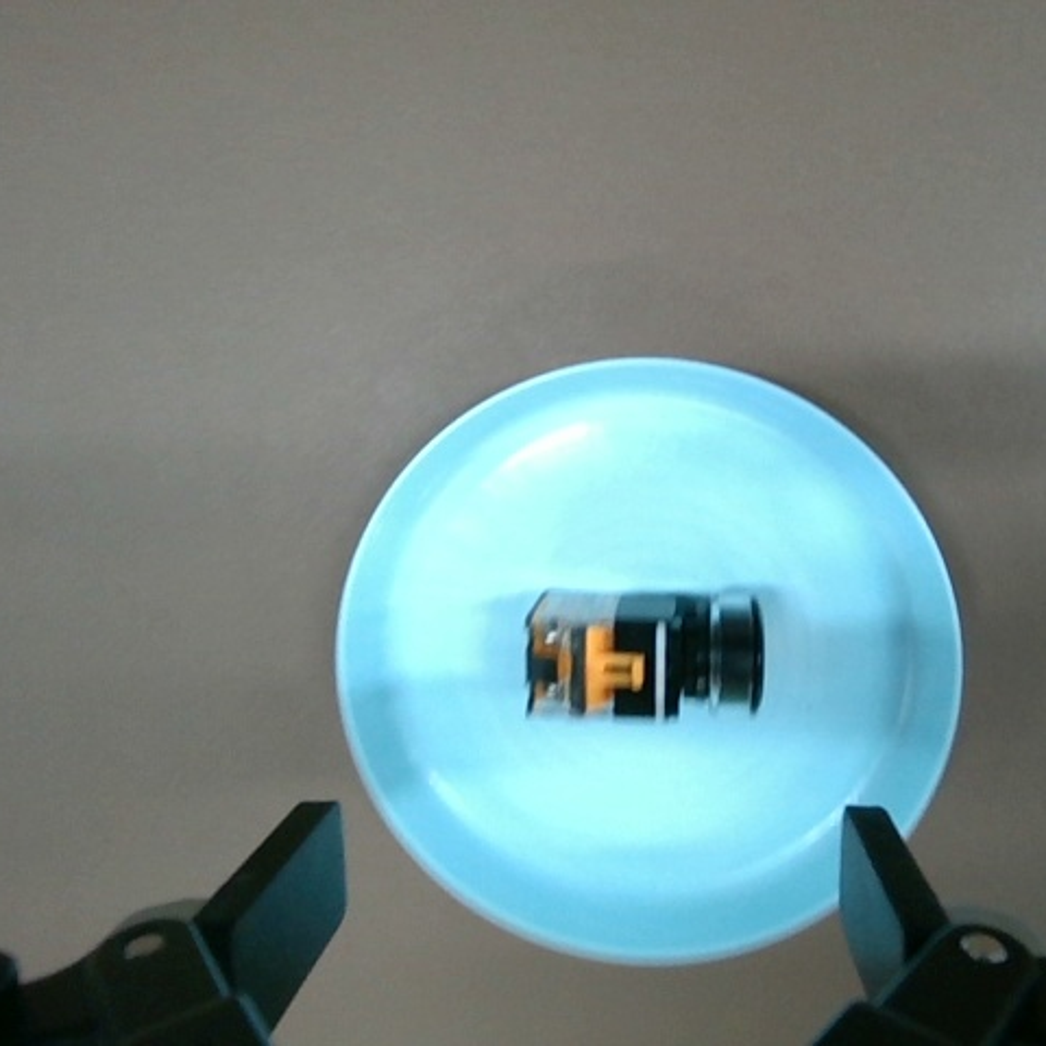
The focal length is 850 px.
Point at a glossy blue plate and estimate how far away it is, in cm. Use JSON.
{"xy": [626, 840], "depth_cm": 27.0}
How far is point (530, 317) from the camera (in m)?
0.25
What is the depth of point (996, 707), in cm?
26.4
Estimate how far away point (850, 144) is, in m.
0.24
